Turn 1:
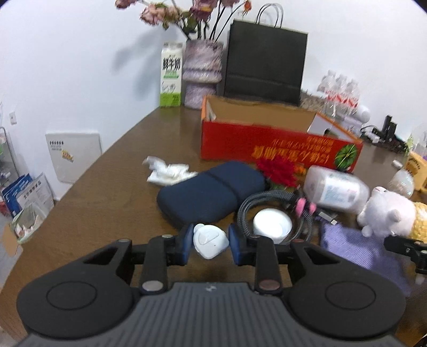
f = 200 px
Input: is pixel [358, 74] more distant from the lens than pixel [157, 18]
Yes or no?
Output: yes
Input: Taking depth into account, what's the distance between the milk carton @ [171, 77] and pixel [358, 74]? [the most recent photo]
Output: 77.2 cm
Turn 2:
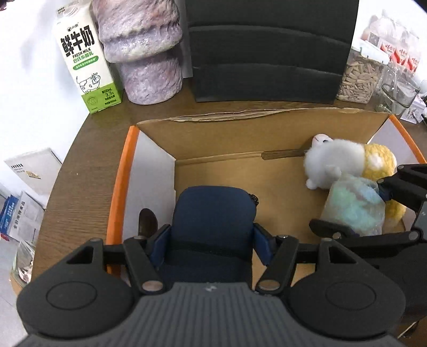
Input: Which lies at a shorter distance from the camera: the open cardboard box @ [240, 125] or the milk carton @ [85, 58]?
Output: the open cardboard box
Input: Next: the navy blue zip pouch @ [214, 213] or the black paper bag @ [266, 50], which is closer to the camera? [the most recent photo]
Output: the navy blue zip pouch
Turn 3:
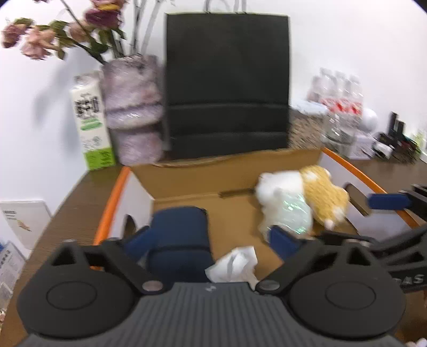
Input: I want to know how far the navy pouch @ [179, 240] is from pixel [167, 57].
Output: 32.7 cm
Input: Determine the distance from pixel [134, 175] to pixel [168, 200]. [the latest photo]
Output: 6.7 cm
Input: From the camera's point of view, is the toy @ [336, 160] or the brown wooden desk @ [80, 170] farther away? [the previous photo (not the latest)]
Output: the brown wooden desk
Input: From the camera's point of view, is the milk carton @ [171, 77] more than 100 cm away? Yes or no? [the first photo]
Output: no
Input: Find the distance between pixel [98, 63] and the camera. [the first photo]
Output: 65.7 cm
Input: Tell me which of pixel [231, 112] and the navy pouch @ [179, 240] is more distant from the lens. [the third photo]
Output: pixel [231, 112]
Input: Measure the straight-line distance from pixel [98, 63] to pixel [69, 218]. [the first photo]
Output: 78.5 cm
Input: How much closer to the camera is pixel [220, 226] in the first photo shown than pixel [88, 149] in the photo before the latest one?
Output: 6.1 cm
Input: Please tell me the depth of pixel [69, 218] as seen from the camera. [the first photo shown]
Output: 19.8 cm
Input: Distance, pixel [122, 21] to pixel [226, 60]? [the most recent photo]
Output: 21.4 cm
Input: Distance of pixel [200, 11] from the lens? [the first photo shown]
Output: 39.9 cm
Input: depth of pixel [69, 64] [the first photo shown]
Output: 64.6 cm
